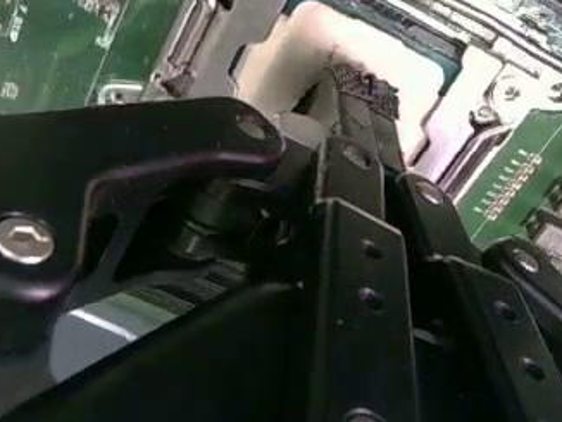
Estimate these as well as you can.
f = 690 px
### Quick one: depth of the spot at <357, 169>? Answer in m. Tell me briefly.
It's about 0.119 meters away.

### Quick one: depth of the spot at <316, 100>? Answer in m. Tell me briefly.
It's about 0.155 meters away.

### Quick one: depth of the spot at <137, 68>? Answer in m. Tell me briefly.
It's about 0.167 meters away.

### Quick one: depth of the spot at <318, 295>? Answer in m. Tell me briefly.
It's about 0.081 meters away.

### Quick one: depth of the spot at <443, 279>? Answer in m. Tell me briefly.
It's about 0.101 meters away.

